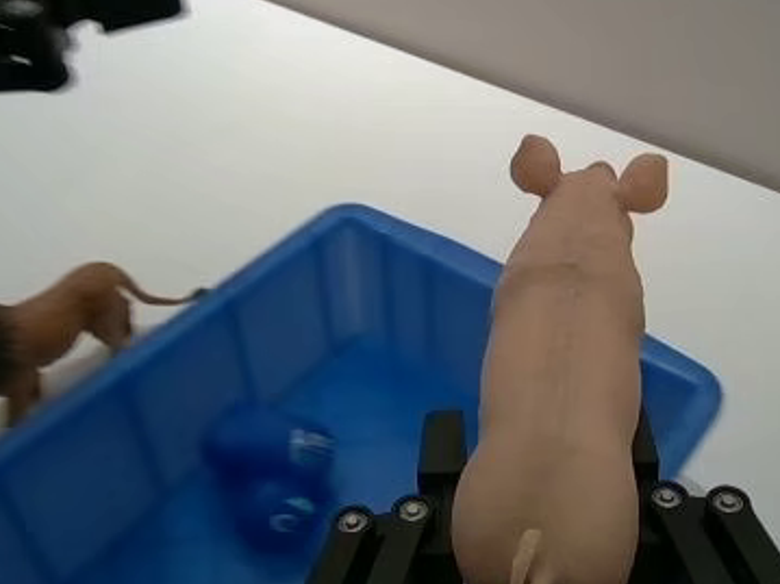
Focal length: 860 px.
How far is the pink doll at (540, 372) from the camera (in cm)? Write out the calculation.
Physical size: about 2.8 cm
Opposite edges: (483, 364), (640, 387)
Size in pixels = sqrt((640 - 483)^2 + (387 - 364)^2) = 159 px
Distance from the camera = focal length * physical size / size in pixels = 860 * 2.8 / 159 = 15.1 cm
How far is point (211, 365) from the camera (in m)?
0.32
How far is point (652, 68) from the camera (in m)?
0.53
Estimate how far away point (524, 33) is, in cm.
57.9
